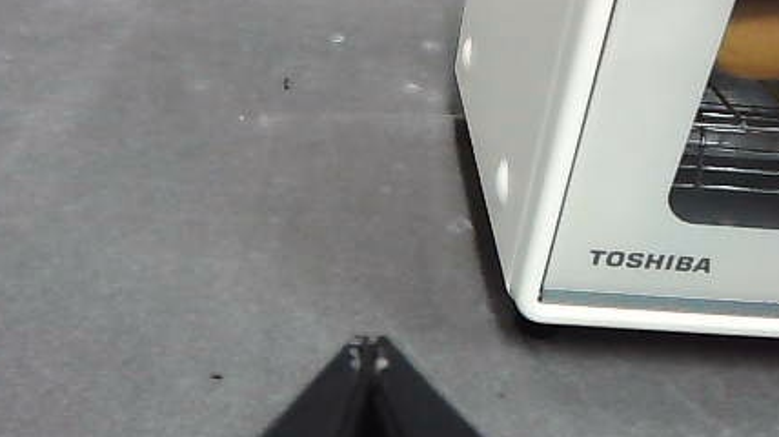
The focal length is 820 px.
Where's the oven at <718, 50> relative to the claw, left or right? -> Right.
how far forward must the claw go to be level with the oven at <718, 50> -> 0.121 metres.
